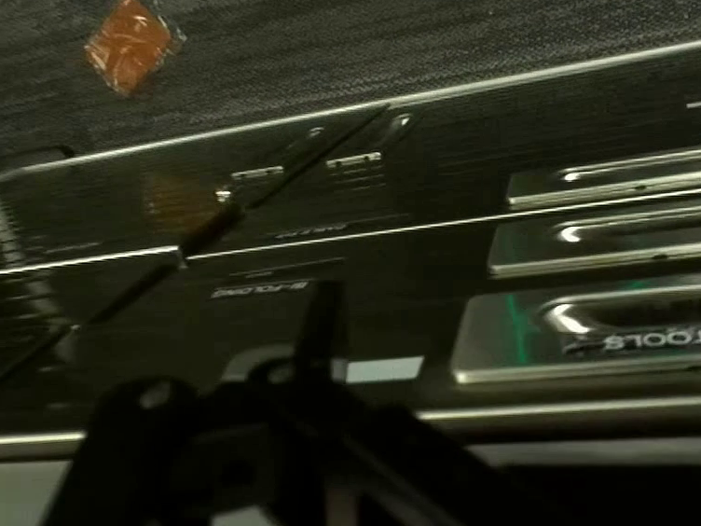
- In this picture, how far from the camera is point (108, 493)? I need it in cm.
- It's roughly 8.8 cm from the lens.
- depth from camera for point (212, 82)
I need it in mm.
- It's roughly 1275 mm from the lens.
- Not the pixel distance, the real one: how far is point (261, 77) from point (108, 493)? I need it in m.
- Somewhere around 1.220 m.
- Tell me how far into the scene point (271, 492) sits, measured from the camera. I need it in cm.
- It's roughly 11.6 cm from the lens.
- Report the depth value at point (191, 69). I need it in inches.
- 50.3 in, roughly.
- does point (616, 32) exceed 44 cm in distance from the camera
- Yes.
